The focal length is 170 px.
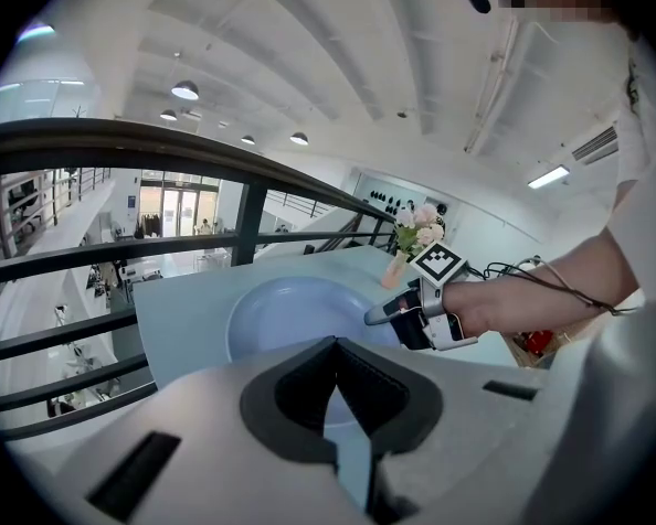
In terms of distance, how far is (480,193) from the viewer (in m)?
2.937

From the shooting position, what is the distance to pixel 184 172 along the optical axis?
0.794 feet

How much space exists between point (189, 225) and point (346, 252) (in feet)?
20.034

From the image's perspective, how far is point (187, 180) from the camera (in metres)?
4.264

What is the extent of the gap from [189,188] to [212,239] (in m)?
6.374

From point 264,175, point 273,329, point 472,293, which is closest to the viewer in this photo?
point 472,293

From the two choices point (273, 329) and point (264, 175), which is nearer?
point (273, 329)

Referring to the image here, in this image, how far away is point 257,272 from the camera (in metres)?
0.382

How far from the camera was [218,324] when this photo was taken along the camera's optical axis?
213 mm

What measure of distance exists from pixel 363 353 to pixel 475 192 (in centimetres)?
489.9

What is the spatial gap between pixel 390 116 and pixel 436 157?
5.211 ft

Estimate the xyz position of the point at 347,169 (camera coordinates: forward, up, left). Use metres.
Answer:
(4.476, 2.758, -0.565)

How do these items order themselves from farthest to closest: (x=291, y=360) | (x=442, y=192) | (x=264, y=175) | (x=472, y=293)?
(x=442, y=192)
(x=264, y=175)
(x=472, y=293)
(x=291, y=360)

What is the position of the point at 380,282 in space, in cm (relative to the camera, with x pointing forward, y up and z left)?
(57.5, -7.4, -18.7)

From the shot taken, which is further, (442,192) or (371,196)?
(371,196)

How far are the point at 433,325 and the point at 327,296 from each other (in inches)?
7.86

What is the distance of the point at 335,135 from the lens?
433.8cm

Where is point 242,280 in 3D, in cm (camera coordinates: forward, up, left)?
(33.1, -4.0, 18.2)

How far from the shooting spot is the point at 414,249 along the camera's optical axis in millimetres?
447

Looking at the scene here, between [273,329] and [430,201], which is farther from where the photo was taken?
[430,201]

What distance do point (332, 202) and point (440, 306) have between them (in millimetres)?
634

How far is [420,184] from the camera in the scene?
11.985 feet

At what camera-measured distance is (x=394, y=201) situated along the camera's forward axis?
4833mm
